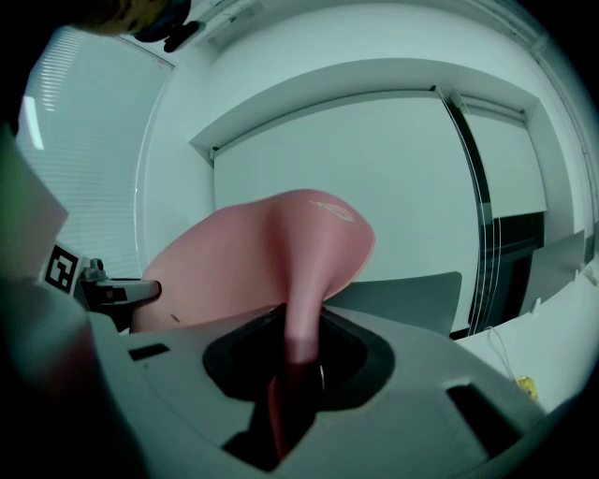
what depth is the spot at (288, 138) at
22.3 inches

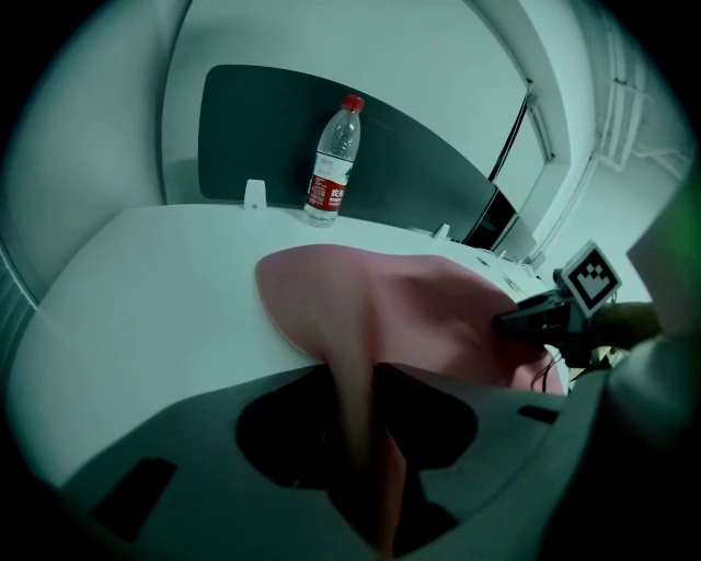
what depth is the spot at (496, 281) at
17.1 inches

